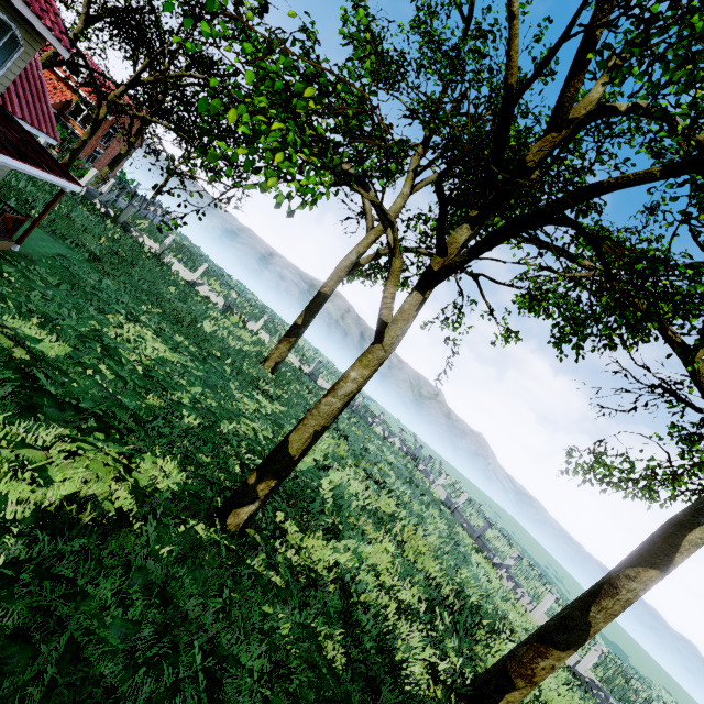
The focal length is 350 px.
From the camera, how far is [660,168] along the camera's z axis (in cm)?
571

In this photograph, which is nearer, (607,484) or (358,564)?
(358,564)

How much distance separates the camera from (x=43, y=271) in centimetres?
1250

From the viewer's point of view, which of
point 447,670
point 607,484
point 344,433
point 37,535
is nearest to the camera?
point 37,535

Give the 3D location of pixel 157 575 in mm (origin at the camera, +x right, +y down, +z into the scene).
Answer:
(-3439, 3965, 6234)

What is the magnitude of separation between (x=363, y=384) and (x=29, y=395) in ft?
23.6

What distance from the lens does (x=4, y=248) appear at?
1165 cm

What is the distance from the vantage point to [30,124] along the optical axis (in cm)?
1407

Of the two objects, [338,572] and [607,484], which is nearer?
[338,572]

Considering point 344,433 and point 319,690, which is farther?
point 344,433

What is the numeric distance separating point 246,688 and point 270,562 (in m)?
3.06

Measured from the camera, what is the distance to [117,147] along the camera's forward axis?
41.2 meters

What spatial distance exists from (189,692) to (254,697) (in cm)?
131

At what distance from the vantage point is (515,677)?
9070 millimetres

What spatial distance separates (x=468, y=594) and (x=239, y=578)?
13.7m

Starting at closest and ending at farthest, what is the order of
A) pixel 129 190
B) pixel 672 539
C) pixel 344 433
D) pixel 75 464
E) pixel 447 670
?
pixel 75 464
pixel 672 539
pixel 447 670
pixel 344 433
pixel 129 190

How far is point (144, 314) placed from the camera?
16.3m

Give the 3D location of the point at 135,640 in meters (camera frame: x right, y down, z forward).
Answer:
(-3.18, 4.25, 5.18)

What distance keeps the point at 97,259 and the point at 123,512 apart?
1565 cm

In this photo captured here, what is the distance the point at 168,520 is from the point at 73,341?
628 centimetres

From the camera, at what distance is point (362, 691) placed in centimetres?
744

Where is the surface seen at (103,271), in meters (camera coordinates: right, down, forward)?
(-11.67, -3.80, 16.56)

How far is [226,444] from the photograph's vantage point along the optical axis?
11883 millimetres
